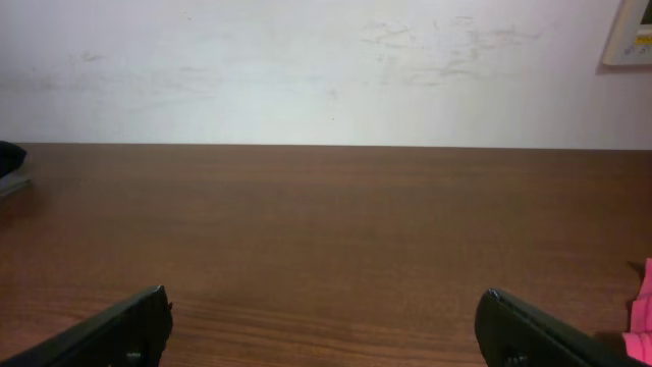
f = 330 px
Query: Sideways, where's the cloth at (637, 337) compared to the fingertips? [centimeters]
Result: In the left-right direction, the cloth at (637, 337) is displaced from the claw by 23.2 cm right.
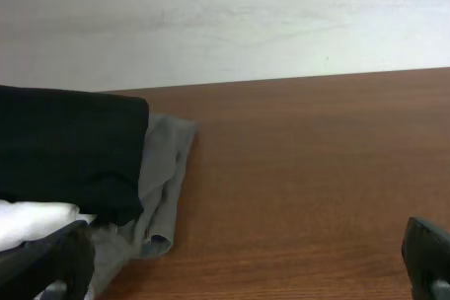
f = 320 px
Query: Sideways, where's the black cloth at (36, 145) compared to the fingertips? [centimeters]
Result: In the left-right direction, the black cloth at (36, 145) is displaced from the claw by 19.0 cm left.
